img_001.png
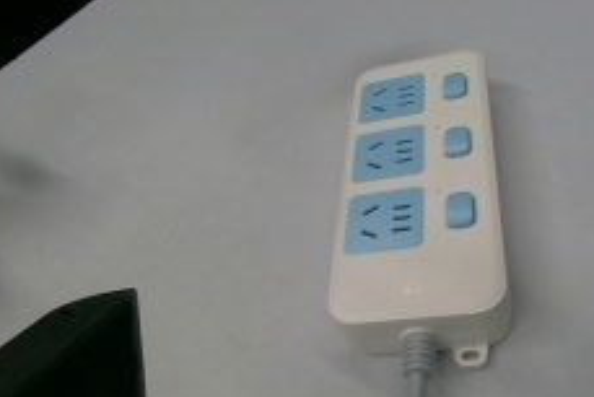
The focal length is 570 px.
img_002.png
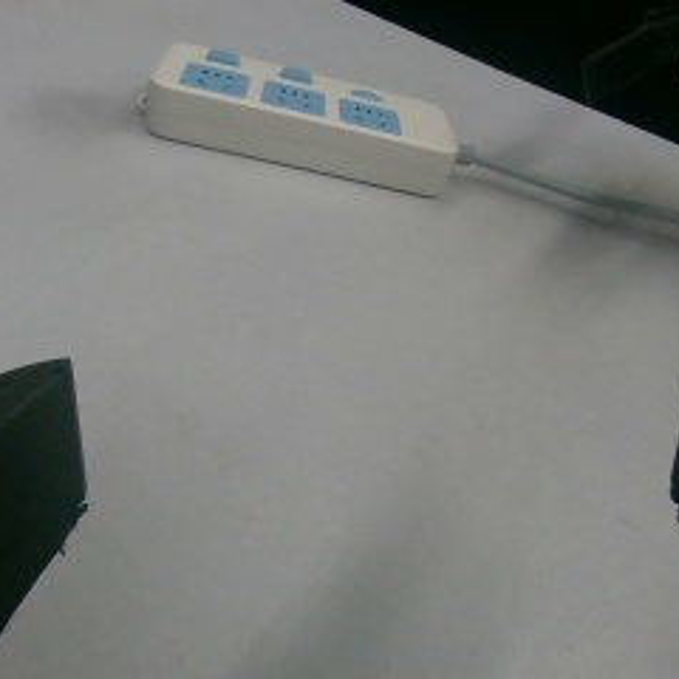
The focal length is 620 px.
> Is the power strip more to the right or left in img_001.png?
right
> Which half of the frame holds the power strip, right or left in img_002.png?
left
